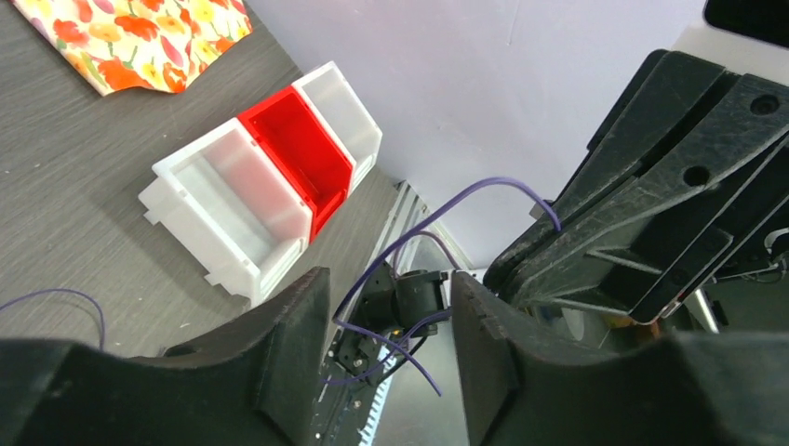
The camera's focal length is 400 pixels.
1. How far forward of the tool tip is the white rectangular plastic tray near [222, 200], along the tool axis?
~26.0 centimeters
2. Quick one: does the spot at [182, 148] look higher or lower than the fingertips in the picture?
higher
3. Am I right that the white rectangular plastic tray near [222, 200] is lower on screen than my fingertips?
no
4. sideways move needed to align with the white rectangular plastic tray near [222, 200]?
20.9 centimeters to the left
